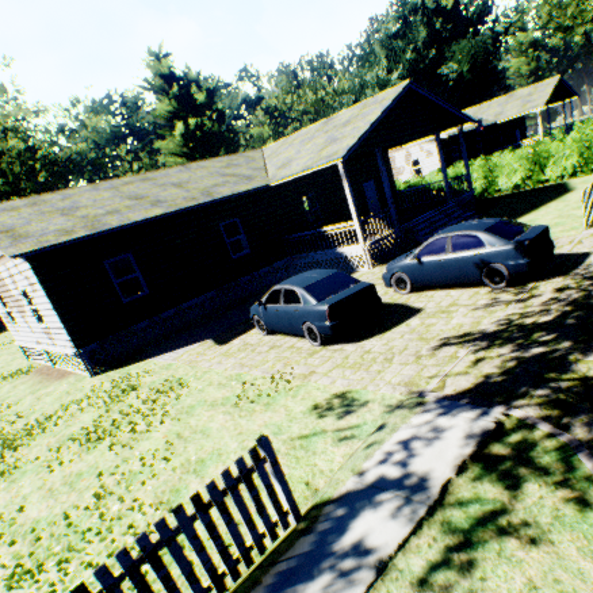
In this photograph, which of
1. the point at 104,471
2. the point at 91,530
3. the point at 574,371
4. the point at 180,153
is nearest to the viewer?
the point at 574,371

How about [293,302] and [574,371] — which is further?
[293,302]

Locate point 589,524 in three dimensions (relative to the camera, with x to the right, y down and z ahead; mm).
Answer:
(2795, 2174, 3630)

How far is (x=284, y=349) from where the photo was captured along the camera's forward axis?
11897mm

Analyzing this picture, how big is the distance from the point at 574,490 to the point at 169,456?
6.76 m

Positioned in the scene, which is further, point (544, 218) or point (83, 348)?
point (544, 218)

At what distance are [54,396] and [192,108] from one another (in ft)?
176

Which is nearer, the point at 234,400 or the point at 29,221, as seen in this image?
the point at 234,400

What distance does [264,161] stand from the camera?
2418cm

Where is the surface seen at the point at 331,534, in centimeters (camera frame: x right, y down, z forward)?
(40, 276, 473)

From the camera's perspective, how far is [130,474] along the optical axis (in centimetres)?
804

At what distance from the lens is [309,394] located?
28.5 feet

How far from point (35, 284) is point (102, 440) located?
25.5 feet

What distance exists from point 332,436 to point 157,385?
7298mm

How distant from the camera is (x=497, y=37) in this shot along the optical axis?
5627 centimetres

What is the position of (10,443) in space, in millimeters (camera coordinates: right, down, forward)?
(-7354, 3892, 11854)

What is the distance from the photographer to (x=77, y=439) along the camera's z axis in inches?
416

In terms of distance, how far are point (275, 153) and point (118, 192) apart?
331 inches

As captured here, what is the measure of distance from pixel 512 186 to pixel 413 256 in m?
18.4

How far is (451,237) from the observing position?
456 inches

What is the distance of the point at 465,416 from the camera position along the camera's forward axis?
19.6 ft

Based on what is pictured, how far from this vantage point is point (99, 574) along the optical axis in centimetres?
379

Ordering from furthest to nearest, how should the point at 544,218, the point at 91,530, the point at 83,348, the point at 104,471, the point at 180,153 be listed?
the point at 180,153, the point at 544,218, the point at 83,348, the point at 104,471, the point at 91,530
